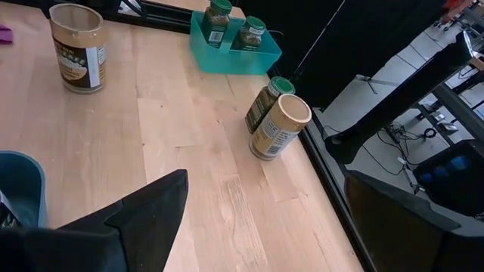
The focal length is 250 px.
<question>What forward advance puts the fingertips level with the green-lidded jar at x=280, y=86? In centimeters, please. Roughly is fine.</question>
<answer>~31 cm.</answer>
<question>Is the green-lidded jar at x=280, y=86 left or right of the gripper, and by how much? In centimeters, please. Roughly is fine.</question>
<answer>5 cm right.</answer>
